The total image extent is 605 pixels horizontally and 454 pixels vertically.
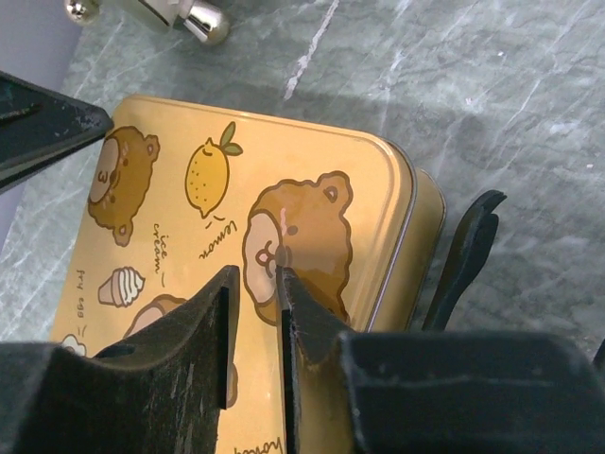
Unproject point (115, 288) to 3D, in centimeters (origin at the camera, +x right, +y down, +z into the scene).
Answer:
(-9.7, 3.2, 20.7)

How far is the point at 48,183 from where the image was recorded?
0.39m

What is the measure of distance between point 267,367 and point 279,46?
188mm

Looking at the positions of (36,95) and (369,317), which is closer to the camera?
(369,317)

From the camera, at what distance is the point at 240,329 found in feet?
0.53

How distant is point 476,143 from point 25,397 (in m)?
0.19

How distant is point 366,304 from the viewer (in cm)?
13.8

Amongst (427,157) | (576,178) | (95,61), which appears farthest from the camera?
(95,61)

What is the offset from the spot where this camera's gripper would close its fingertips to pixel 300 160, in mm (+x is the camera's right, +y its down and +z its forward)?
(15, -43, 7)

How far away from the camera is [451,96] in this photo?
0.624ft

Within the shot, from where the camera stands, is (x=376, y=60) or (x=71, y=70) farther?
(x=71, y=70)

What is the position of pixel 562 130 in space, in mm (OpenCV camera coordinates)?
(101, -37, 166)

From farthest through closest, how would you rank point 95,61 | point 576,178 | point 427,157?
1. point 95,61
2. point 427,157
3. point 576,178

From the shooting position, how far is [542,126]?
17.0cm

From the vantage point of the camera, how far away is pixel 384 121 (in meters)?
0.21

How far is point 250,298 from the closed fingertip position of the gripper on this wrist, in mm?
16

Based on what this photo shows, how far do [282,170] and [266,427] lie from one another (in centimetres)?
9.6

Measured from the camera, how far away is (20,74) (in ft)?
1.23

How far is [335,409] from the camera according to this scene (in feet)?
0.13

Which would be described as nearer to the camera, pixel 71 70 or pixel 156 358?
pixel 156 358

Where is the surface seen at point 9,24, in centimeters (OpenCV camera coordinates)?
(-26.6, -18.5, 35.1)

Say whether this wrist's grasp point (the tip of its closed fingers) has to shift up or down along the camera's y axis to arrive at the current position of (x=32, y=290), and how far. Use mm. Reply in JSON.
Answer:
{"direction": "down", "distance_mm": 44}

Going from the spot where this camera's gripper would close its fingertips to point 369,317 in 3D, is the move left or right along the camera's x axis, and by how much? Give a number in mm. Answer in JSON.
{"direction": "right", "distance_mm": 38}

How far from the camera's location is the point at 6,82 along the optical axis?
19.3 cm

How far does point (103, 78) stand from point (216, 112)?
0.23m

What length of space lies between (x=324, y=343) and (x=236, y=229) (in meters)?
0.10

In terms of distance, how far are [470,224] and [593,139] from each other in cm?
6.5
